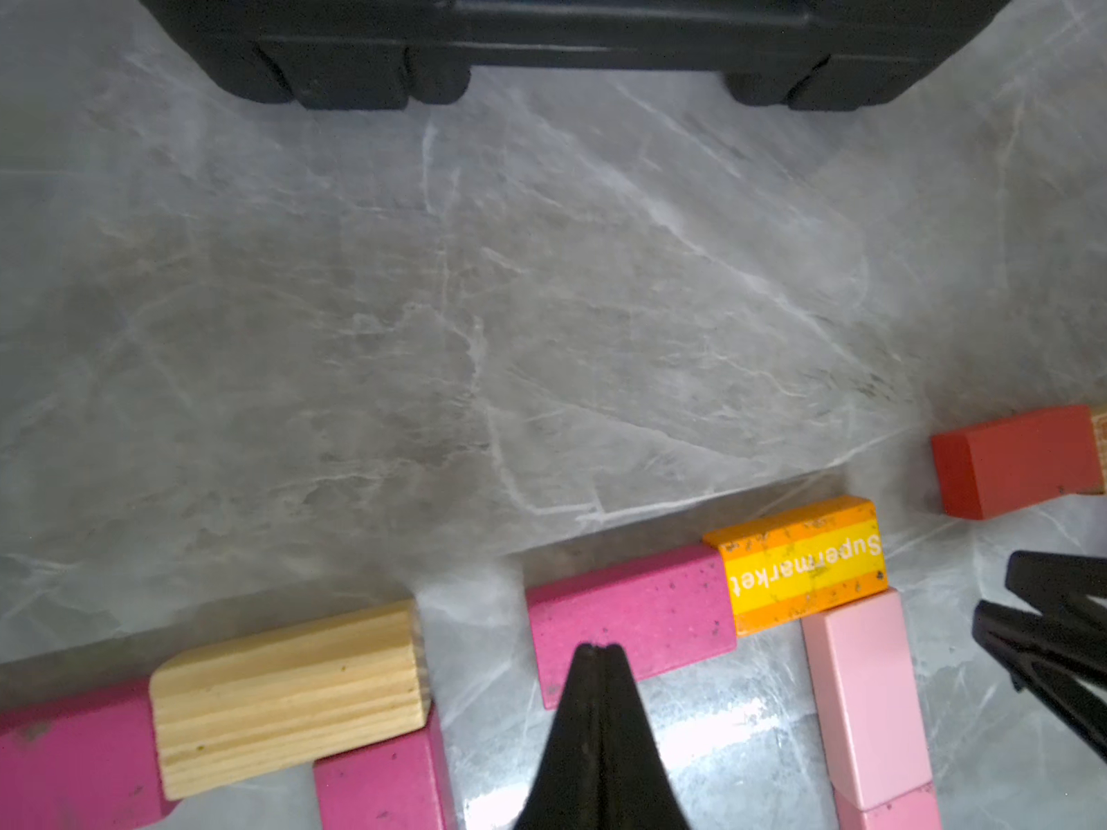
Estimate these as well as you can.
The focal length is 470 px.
1. The wooden monkey block at pixel 269,701 is how far from the camera?
Roughly 116 mm.
2. From the image, estimate how long the red block at pixel 1011,462 really is.
Roughly 63 mm.
3. How far would I have to move to get from the magenta block at pixel 656,606 to the wooden monkey block at pixel 269,701 in a straight line?
Roughly 103 mm.
4. How much distance separates the camera from the magenta block at pixel 656,606?
Roughly 137 mm.
